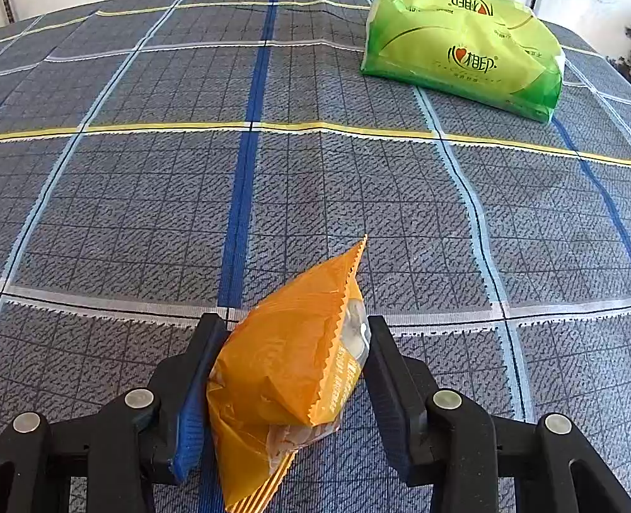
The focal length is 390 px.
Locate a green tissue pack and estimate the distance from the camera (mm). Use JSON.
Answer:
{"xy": [465, 56], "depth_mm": 199}

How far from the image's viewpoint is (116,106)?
20.5 cm

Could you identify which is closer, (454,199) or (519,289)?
(519,289)

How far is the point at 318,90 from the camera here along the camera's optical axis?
218 mm

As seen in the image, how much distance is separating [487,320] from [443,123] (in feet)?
0.41

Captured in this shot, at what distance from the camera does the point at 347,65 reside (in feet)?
0.79

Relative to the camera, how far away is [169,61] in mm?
239

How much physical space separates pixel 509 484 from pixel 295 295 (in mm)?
97

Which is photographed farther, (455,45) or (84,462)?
(455,45)

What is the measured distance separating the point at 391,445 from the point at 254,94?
20.2 cm

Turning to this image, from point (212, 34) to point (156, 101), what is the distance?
0.10m

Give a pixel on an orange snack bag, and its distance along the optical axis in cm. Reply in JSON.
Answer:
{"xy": [295, 365], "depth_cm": 8.0}

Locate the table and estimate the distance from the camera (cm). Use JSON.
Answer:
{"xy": [415, 201], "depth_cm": 16.9}

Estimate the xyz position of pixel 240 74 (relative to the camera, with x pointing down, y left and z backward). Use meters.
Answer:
(-0.118, 0.048, -0.229)

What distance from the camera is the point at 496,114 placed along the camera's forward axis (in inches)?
8.69

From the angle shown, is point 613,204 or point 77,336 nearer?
point 77,336

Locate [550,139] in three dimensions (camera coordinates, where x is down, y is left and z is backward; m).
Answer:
(-0.072, -0.155, -0.212)

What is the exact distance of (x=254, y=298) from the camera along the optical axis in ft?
0.45

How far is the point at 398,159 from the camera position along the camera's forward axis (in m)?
0.19

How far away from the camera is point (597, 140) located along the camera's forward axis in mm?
221
